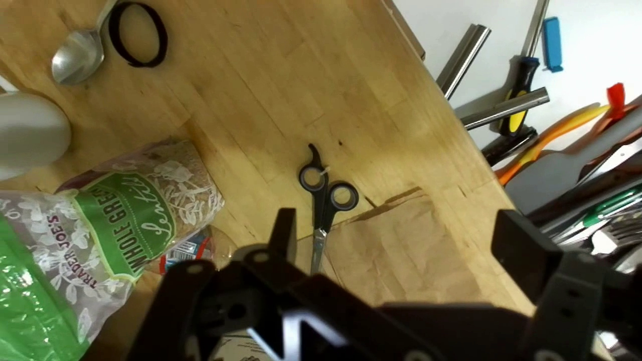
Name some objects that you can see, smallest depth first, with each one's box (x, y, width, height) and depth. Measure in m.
green lentil bag: [0, 140, 224, 221], 0.245 m
black rubber band: [108, 2, 60, 66], 0.349 m
brown paper bag: [296, 189, 187, 116], 0.354 m
black scissors: [299, 144, 60, 130], 0.359 m
metal spoon: [51, 0, 67, 85], 0.359 m
white round container: [0, 79, 71, 101], 0.372 m
clear plastic bottle: [146, 226, 91, 49], 0.384 m
metal tube: [461, 87, 89, 43], 0.412 m
metal tube: [526, 0, 23, 57], 0.425 m
blue plastic clip: [543, 17, 20, 56], 0.427 m
screwdriver: [499, 0, 50, 136], 0.448 m
metal tube: [437, 25, 54, 75], 0.459 m
orange handled utensil: [499, 105, 111, 80], 0.469 m
gray spatula: [505, 107, 137, 108], 0.471 m

